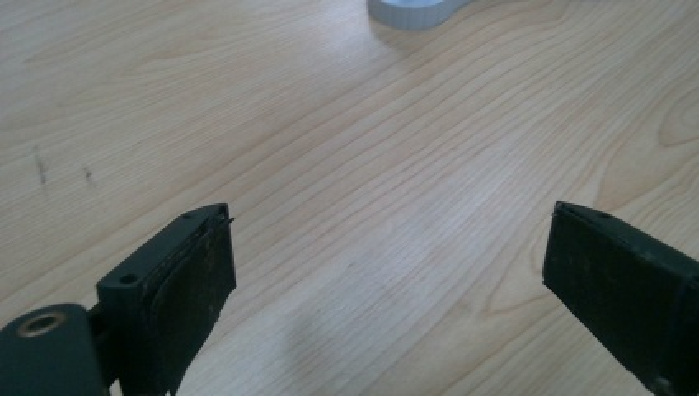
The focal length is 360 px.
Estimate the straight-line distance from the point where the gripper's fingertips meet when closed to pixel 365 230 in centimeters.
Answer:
4.8

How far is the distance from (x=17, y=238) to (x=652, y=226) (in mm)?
289

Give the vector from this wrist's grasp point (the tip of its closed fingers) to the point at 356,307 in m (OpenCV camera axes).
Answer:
(-0.007, 0.037, 0.031)

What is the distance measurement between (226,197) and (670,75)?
248 millimetres

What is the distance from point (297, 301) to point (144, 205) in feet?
0.300

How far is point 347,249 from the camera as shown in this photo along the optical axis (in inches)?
6.17

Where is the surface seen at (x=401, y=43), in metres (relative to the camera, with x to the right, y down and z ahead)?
(0.032, -0.095, 0.221)

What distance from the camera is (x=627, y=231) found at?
7.5 centimetres

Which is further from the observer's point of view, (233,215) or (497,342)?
(233,215)

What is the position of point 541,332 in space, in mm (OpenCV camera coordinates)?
(73, 51, 136)

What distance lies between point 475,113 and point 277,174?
109 millimetres

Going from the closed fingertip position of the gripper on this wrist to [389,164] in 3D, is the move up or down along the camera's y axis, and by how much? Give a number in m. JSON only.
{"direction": "up", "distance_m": 0.024}

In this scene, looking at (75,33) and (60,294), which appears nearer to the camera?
(60,294)

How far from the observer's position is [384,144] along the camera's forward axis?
18.4 cm

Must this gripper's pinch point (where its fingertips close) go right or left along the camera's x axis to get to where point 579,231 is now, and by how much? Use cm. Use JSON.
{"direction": "right", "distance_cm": 4.3}

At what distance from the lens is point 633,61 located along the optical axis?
20.3cm

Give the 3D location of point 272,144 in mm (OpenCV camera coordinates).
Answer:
(-40, -28, 187)

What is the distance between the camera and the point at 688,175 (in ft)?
0.544

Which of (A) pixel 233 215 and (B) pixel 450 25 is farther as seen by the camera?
(B) pixel 450 25

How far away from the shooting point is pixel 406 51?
0.216 m

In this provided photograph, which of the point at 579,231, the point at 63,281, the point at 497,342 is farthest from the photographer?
the point at 63,281

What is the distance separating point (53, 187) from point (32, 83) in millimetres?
90

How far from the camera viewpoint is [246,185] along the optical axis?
176 millimetres

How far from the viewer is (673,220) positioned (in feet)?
0.510

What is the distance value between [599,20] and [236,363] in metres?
0.279

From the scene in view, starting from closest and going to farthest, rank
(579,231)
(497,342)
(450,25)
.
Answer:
(579,231) < (497,342) < (450,25)

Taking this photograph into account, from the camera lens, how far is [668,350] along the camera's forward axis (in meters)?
0.064
